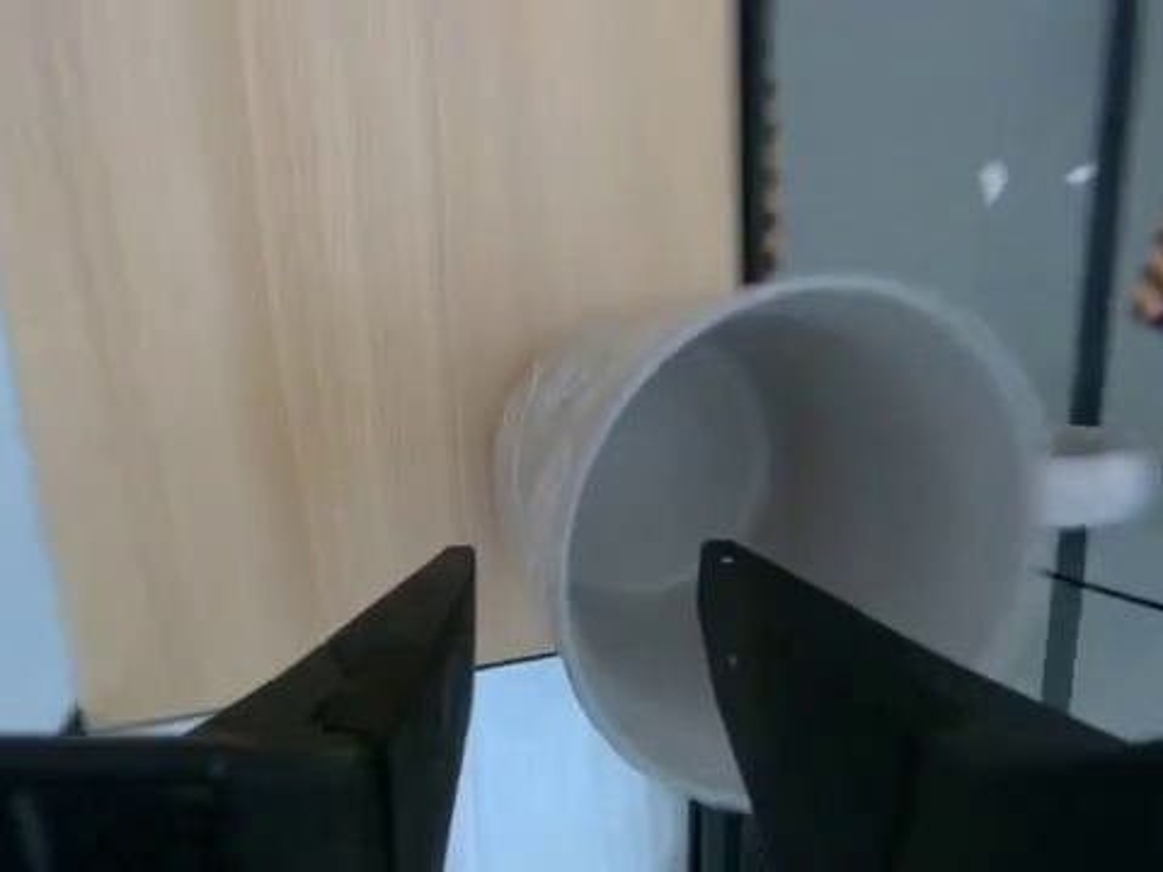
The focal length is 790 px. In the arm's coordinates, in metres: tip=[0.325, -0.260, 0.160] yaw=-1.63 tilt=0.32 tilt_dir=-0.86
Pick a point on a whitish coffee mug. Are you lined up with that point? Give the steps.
Whitish coffee mug: at (798, 420)
Going straight down, the gripper lands at: (454, 451)
Error right in the picture ≈ 0.090 m
Error up in the picture ≈ 0.010 m
Picture right, in the arm's axes = (cos(yaw), sin(yaw)) = (cos(-1.63), sin(-1.63)) = (-0.059, -0.998)
Picture up, in the arm's axes = (-sin(yaw), cos(yaw)) = (0.998, -0.059)
Move = error right × picture right + error up × picture up = 0.090 × (-0.059, -0.998) + 0.010 × (0.998, -0.059) = (0.005, -0.090) m
Goal = tip + move = (0.325, -0.260) + (0.005, -0.090) = (0.330, -0.350) m
Length of the move = √(0.005² + (-0.090)²) = 0.090 m
Lined up (within 0.02 m)? 0.090 ≥ 0.02, so no
